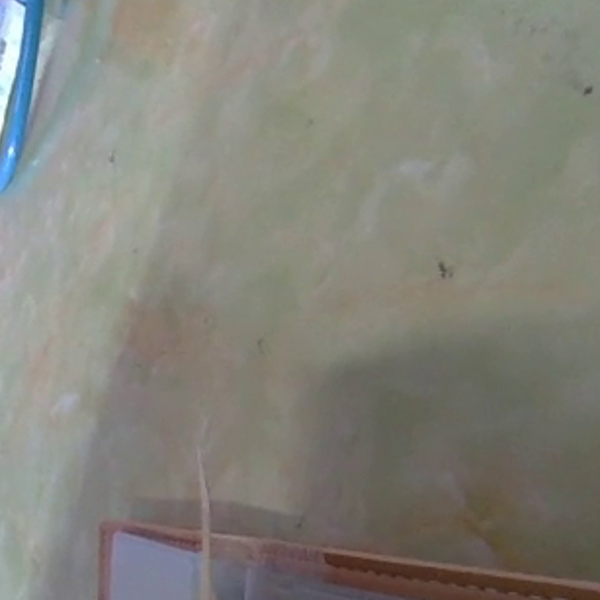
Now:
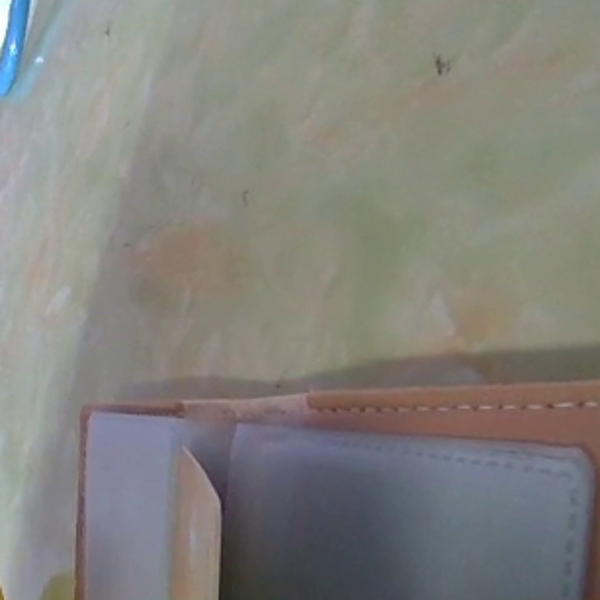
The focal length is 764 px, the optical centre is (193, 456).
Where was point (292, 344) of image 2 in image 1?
[312, 490]
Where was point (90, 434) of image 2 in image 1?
[113, 551]
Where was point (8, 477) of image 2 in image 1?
[11, 568]
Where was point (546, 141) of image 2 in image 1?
[540, 356]
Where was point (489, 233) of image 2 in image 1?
[494, 424]
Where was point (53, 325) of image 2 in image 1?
[59, 426]
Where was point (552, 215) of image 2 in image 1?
[548, 420]
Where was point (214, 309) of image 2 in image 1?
[231, 443]
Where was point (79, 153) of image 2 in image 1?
[83, 266]
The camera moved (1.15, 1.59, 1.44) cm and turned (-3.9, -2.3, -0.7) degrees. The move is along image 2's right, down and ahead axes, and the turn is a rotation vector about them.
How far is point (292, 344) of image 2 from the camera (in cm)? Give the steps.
In image 1: (312, 490)
Lens distortion: small
Corrected for the turn = (312, 490) rotated by (3.9, 2.3, 0.7) degrees = (343, 440)
Shift in y = 440 - 344 = 96 px
Pixels from centre = 440 - 456 = -16 px
Depth = (focal length * move down - pixels from centre * move ahead) / shift = (764 * 1.59 - (-16) * 1.44) / 96 = (1214.76 - (-23.04)) / 96 = 1237.8 / 96 = 12.9 cm
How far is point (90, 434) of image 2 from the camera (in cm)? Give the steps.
In image 1: (113, 551)
Lens distortion: small
Corrected for the turn = (113, 551) rotated by (3.9, 2.3, 0.7) degrees = (143, 498)
Shift in y = 498 - 434 = 64 px
Pixels from centre = 498 - 456 = 42 px
Depth = (focal length * move down - pixels from centre * move ahead) / shift = (764 * 1.59 - 42 * 1.44) / 64 = (1214.76 - 60.48) / 64 = 1154.28 / 64 = 18.0 cm
